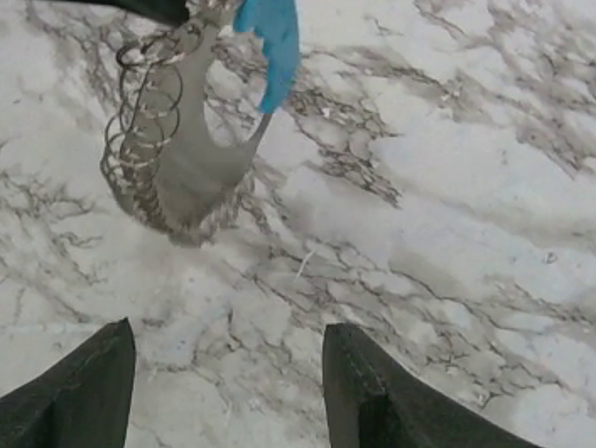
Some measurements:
The point at (363, 53) is at a depth of 517 mm.
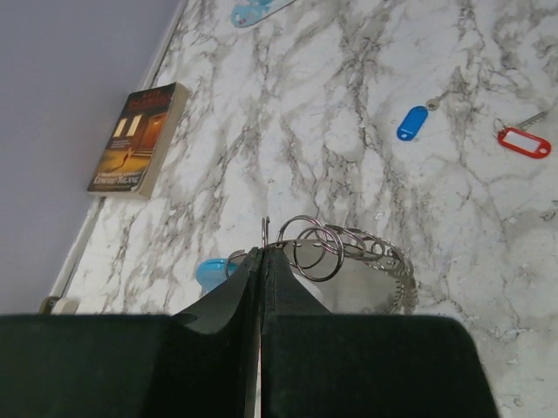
The point at (490, 358) is at a depth of 288 mm.
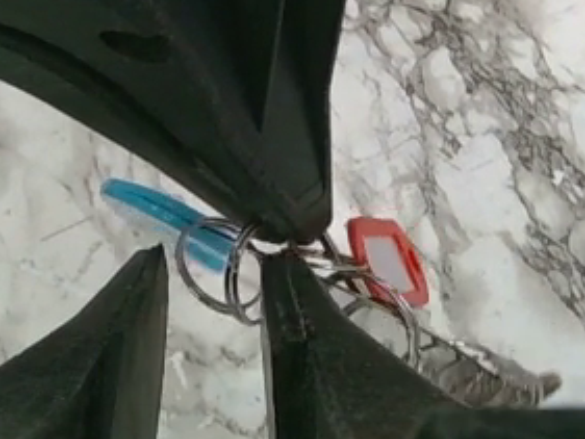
The point at (3, 412) is at a depth of 76 mm.
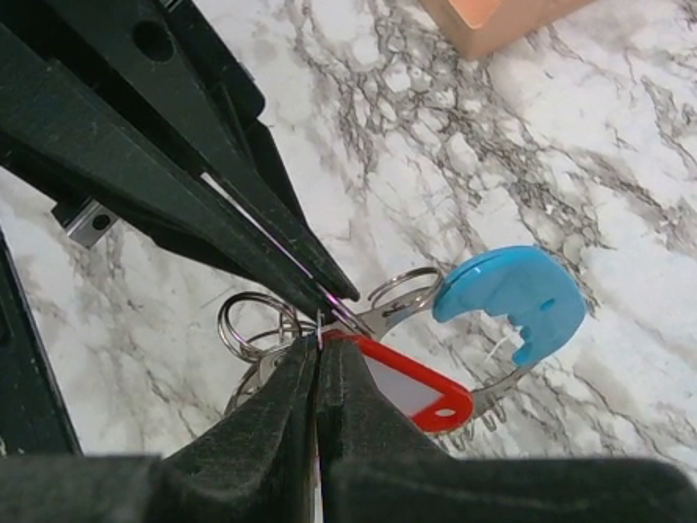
The point at (652, 22) is at a depth of 542 mm.
